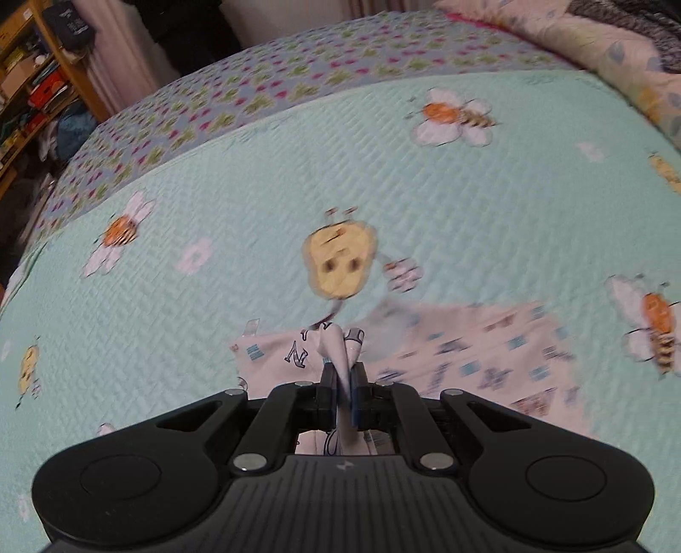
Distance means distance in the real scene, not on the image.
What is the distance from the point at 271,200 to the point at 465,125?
28.7 cm

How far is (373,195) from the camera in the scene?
0.340 meters

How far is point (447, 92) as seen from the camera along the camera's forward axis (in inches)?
17.03

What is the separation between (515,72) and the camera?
0.448 m

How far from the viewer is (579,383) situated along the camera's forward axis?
20.1 centimetres

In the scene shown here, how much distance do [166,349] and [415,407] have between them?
302 mm

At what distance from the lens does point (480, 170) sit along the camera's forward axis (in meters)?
0.330

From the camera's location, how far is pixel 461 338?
0.775 feet

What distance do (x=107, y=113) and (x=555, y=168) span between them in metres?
2.188

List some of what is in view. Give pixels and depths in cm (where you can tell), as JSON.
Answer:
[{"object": "pillow", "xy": [596, 47]}, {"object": "bed", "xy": [213, 192], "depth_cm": 41.2}, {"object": "garment", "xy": [477, 353], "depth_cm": 22.8}]

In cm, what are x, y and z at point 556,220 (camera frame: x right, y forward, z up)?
(22.7, 27.7, 7.7)

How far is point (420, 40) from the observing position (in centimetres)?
60.1

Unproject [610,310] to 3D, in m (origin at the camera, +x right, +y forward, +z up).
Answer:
(0.250, 0.220, -0.016)

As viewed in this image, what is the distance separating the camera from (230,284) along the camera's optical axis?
12.64 inches

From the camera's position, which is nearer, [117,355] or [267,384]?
[267,384]

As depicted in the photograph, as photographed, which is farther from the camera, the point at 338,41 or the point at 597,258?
the point at 338,41

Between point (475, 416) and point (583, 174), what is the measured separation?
39.7 centimetres

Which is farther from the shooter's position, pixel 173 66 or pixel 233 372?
pixel 173 66
